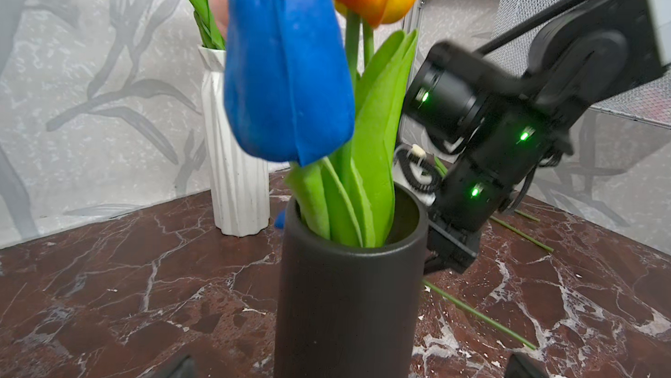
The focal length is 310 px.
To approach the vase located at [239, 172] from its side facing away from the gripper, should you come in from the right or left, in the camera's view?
left
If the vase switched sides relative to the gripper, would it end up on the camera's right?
yes
